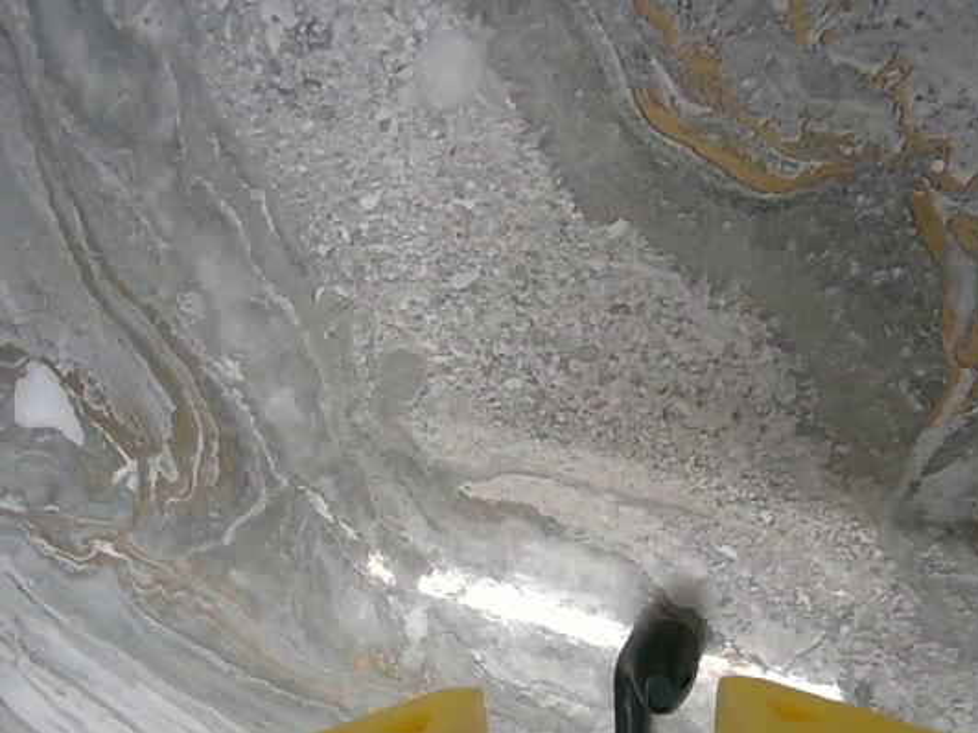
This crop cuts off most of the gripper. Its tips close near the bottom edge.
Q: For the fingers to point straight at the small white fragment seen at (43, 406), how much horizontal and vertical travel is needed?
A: 13.1 cm to the left, 0.8 cm up
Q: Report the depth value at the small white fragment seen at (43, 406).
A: 16.9 cm
